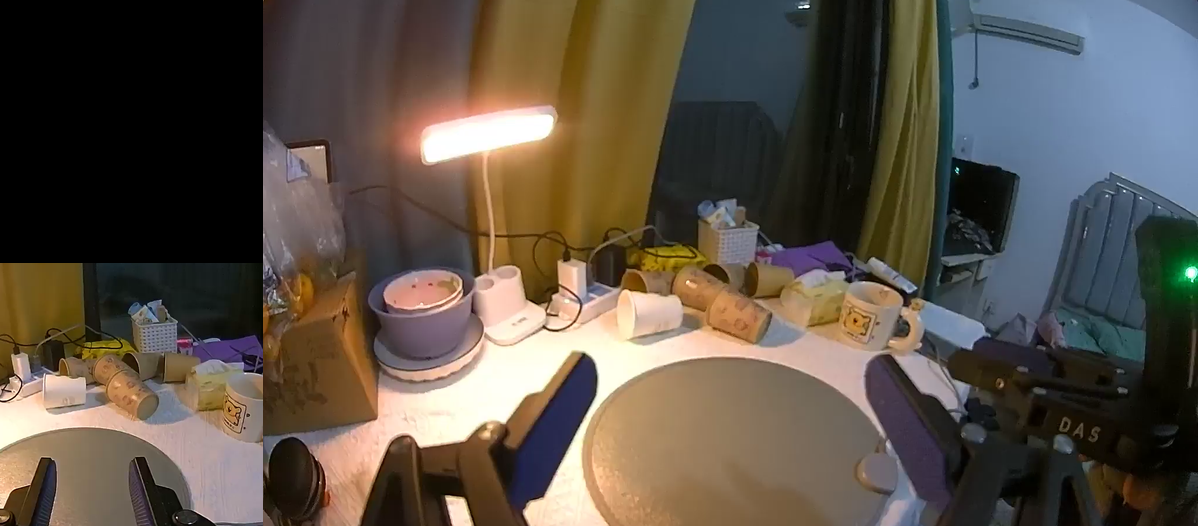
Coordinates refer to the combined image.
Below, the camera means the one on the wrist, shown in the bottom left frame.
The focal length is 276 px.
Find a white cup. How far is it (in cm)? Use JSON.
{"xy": [64, 391], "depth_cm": 52.4}
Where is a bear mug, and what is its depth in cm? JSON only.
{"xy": [252, 409], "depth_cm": 36.6}
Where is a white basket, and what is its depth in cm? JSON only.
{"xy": [154, 335], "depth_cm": 63.8}
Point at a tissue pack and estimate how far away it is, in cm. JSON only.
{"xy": [211, 386], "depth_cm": 47.1}
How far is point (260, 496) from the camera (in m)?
0.296
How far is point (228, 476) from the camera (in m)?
0.340
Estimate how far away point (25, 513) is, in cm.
7.9
